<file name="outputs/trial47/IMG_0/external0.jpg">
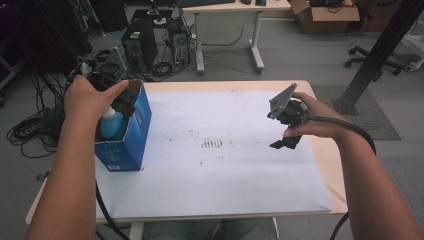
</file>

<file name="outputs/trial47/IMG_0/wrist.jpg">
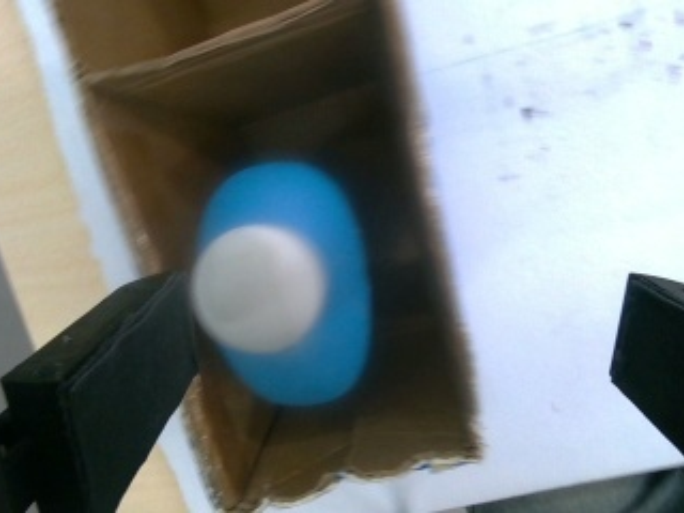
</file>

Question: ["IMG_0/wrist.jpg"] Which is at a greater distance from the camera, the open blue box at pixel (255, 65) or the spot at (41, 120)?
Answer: It would be the spot at (41, 120).

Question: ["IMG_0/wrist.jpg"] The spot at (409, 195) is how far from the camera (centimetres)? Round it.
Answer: It's about 30 cm away.

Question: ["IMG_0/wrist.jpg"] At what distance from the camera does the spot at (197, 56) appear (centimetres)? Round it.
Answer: That's 14 cm.

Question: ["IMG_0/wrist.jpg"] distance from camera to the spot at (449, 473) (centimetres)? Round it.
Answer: The camera is 33 cm from the spot at (449, 473).

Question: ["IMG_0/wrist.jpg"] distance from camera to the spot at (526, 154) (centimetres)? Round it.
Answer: Estimated at 29 cm.

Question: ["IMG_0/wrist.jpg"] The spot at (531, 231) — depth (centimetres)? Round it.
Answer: 30 cm or so.

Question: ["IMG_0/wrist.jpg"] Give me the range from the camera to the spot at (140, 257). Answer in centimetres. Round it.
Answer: Depth: 15 cm.

